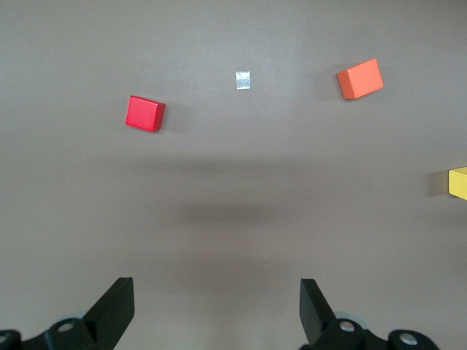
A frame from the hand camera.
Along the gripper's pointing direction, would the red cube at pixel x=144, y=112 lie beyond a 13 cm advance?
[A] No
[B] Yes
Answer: [B] Yes
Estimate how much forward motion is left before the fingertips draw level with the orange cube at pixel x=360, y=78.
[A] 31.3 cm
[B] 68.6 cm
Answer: [A] 31.3 cm
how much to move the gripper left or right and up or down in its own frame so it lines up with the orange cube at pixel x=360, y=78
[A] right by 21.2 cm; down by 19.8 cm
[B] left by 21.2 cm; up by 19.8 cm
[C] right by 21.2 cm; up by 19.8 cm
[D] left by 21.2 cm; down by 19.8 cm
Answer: [C] right by 21.2 cm; up by 19.8 cm
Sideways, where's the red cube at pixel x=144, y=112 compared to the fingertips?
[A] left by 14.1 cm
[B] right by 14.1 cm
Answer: [A] left by 14.1 cm
